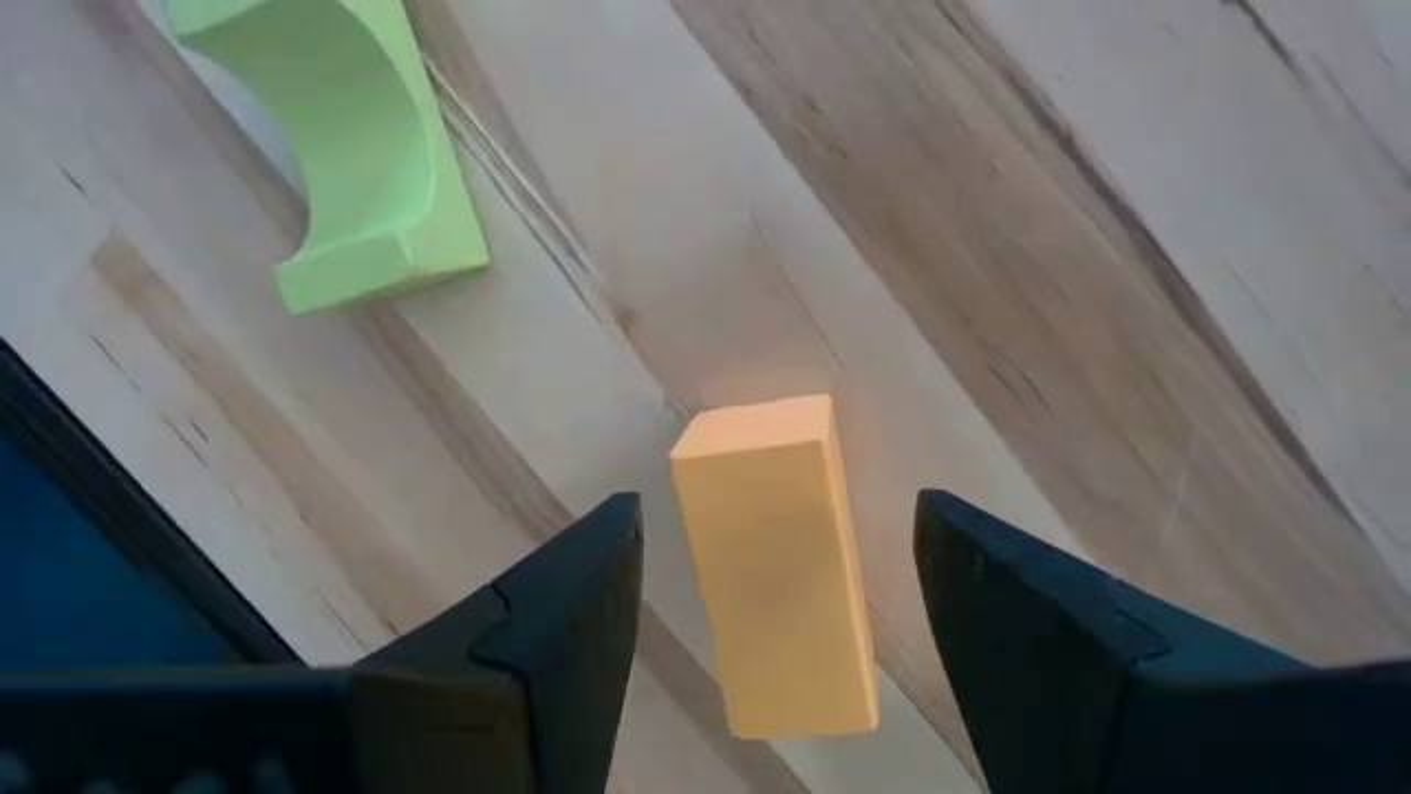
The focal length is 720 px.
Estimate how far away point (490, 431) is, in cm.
17.1
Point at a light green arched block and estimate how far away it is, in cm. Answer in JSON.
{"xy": [349, 137], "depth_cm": 13.3}
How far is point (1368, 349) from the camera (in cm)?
13.3
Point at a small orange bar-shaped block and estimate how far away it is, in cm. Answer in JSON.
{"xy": [770, 563], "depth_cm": 13.0}
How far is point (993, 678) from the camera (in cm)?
8.2
